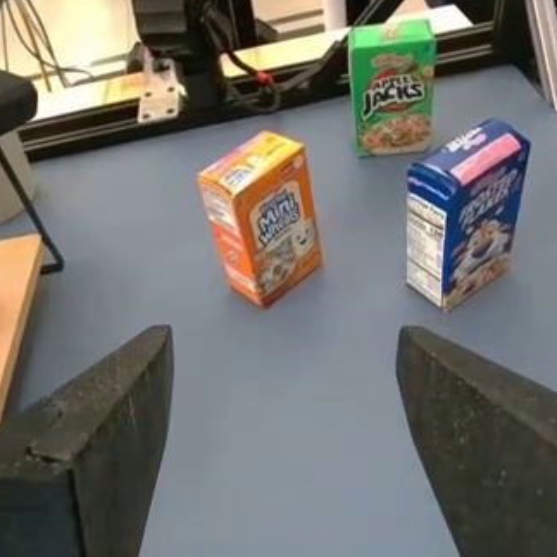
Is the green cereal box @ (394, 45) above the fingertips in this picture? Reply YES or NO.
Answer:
YES
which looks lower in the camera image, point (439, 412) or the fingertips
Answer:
point (439, 412)
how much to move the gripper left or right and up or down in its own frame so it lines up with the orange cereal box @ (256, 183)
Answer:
0.3 cm to the right and 3.3 cm down
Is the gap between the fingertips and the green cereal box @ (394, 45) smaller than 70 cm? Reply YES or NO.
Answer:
YES
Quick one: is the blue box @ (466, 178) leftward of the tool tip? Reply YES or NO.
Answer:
NO
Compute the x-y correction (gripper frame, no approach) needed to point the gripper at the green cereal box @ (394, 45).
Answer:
12.6 cm to the right and 5.9 cm up
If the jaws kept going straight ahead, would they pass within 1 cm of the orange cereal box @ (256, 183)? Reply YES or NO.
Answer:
NO
